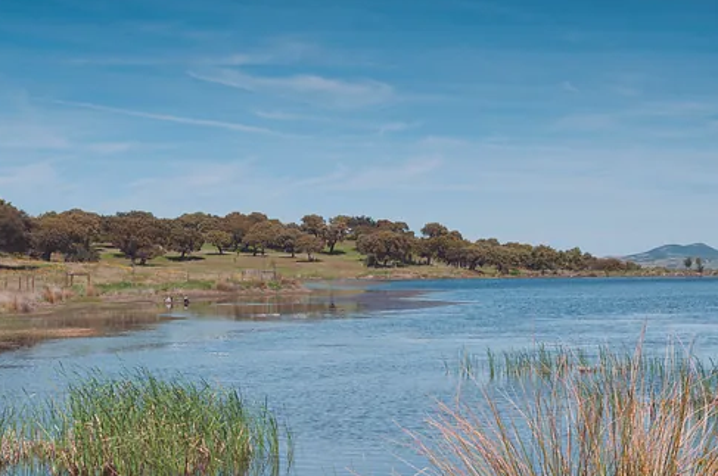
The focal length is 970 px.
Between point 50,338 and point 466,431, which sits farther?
point 50,338

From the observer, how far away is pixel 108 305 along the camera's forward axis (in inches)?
2713

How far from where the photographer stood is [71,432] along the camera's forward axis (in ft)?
57.8

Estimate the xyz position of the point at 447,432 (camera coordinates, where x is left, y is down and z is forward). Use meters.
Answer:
(-0.74, 1.64, 8.07)

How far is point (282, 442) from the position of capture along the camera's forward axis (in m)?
19.7

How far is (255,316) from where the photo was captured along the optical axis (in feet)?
207

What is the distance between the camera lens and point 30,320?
5299cm

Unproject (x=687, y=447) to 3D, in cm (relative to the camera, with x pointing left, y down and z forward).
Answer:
(-261, 166, 762)

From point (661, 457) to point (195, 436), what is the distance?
1056 cm

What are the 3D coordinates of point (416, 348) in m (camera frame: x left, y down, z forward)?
(-2.44, 4.71, 41.01)

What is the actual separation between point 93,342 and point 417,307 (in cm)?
3831

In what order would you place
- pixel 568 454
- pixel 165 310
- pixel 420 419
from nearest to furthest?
pixel 568 454 → pixel 420 419 → pixel 165 310

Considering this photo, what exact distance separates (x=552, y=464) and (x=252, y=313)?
5961cm

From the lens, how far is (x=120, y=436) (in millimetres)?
15725

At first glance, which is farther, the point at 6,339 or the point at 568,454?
the point at 6,339

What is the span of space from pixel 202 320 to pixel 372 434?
3884 cm

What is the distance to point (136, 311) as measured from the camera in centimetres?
6515

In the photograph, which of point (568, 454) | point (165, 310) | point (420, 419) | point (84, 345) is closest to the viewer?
point (568, 454)

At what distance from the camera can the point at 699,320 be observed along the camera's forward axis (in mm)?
58247

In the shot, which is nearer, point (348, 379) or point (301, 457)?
point (301, 457)

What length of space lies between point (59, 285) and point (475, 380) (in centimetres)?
5298

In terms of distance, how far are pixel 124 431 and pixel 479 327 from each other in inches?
1543

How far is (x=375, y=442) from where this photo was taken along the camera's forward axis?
19.5 meters
